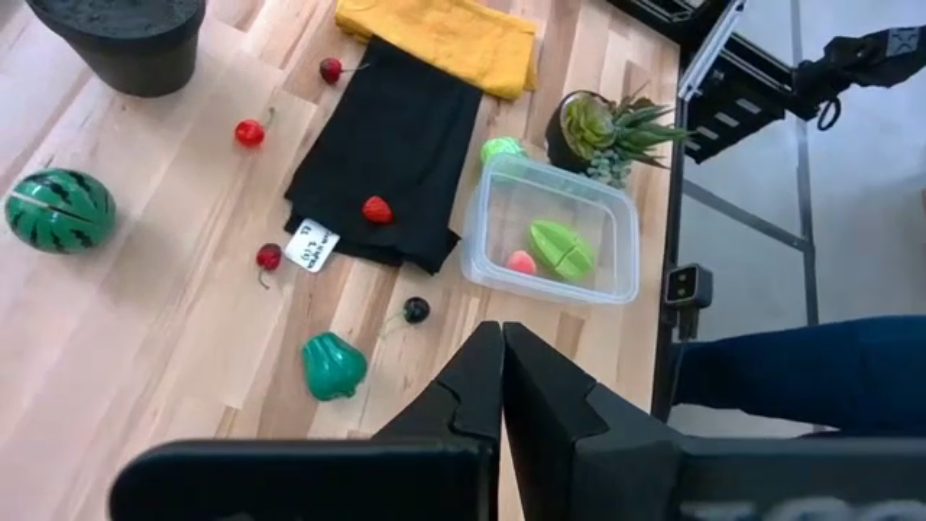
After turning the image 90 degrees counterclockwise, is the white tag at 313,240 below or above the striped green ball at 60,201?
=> Above
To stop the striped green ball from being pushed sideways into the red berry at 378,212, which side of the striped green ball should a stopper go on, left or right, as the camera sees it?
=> Right
